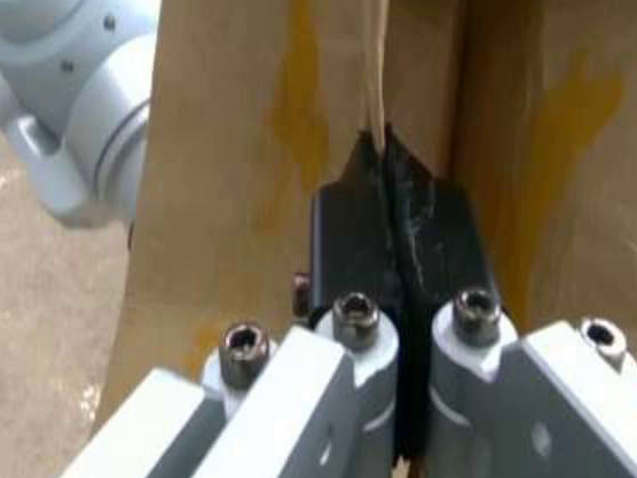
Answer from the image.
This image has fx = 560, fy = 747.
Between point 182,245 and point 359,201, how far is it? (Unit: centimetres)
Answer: approx 7.2 cm
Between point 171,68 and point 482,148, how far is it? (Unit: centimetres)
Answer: approx 9.5 cm
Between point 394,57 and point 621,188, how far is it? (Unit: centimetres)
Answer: approx 7.0 cm
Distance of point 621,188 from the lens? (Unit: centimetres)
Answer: I'd estimate 13.9 cm.
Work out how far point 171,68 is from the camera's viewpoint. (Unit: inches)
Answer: Point 171,68 sits about 6.4 in away.
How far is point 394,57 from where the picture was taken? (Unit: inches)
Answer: Maybe 6.7 in.
